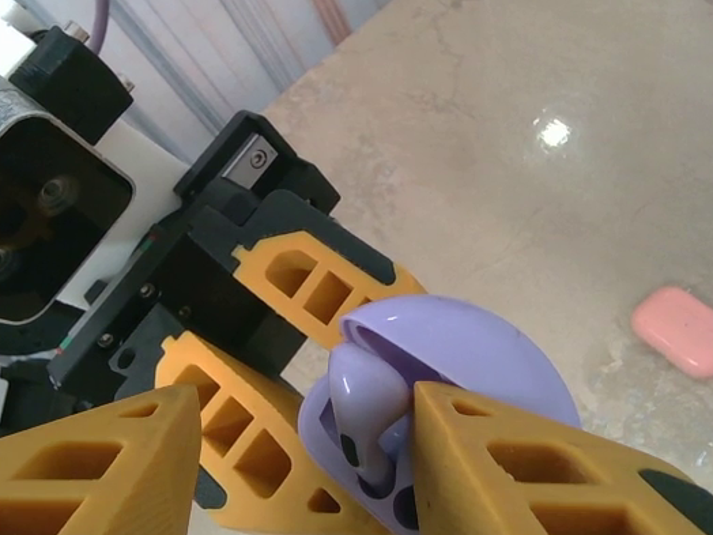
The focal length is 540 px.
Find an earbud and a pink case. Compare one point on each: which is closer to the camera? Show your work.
Earbud: at (370, 395), depth ≈ 8.7 cm
Pink case: at (685, 330), depth ≈ 35.6 cm
Comparison: 8.7 < 35.6
Answer: earbud
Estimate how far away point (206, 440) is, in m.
0.114
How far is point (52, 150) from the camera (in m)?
0.103
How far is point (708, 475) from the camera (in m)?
0.328
